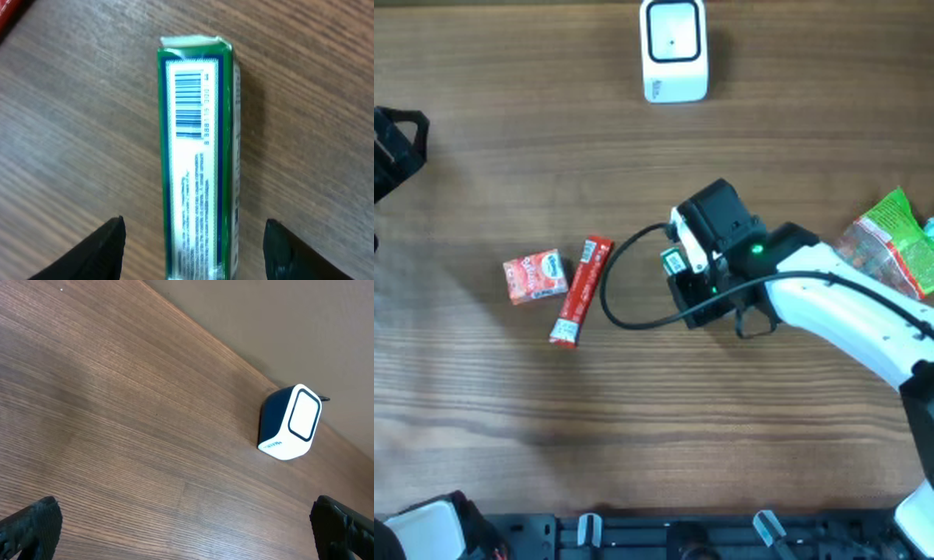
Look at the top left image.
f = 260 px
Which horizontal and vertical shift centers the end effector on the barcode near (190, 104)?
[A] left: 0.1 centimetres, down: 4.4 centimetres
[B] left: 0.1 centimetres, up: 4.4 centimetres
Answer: [B]
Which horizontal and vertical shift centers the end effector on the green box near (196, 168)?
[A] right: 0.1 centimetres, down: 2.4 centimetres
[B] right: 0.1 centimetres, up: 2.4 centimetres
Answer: [B]
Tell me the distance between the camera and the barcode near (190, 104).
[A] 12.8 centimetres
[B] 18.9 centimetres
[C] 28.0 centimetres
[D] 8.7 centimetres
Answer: [D]
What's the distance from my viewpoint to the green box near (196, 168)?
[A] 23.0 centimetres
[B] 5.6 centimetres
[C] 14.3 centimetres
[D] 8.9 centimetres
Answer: [D]
